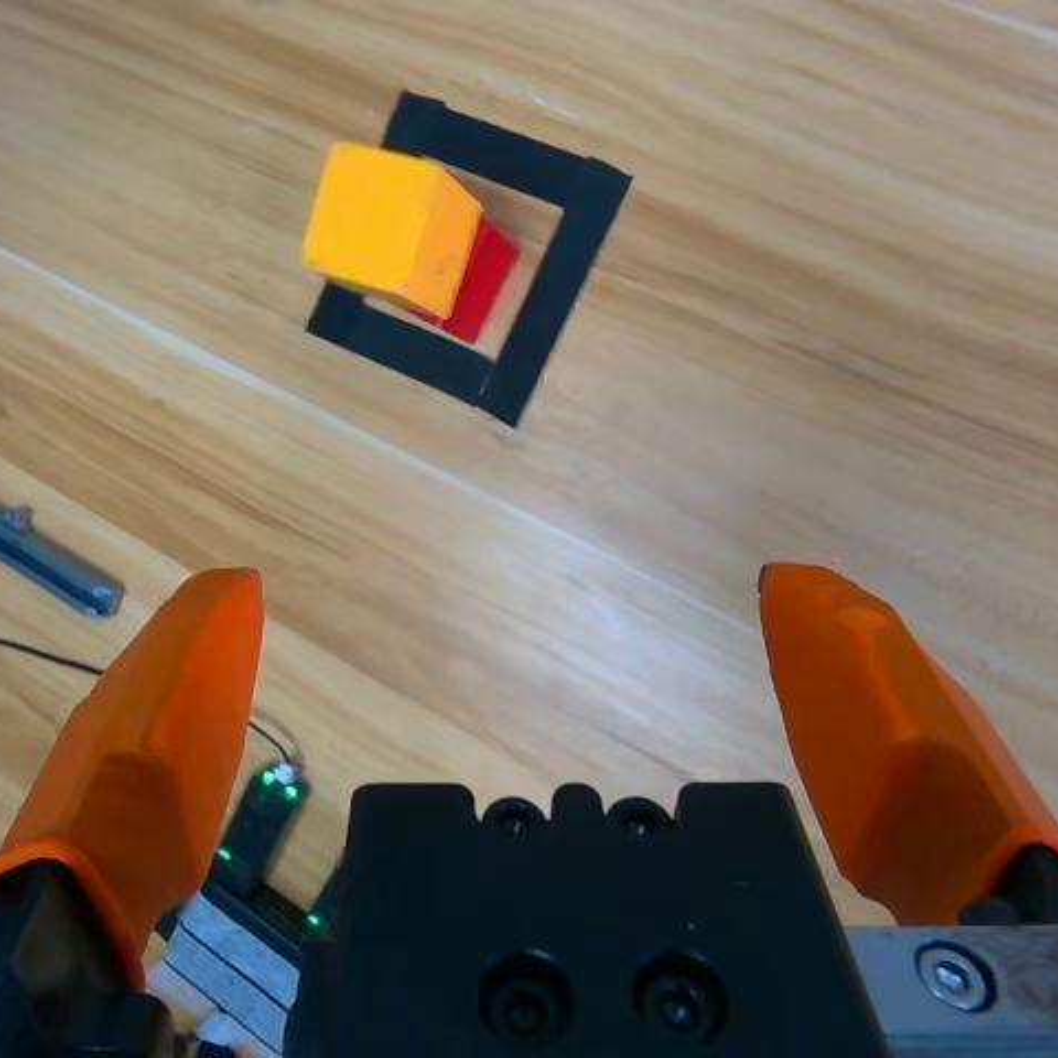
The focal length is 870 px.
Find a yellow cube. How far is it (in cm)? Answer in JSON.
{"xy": [393, 221], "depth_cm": 26.4}
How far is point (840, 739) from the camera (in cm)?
11.6
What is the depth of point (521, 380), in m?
0.336
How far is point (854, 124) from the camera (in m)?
0.294
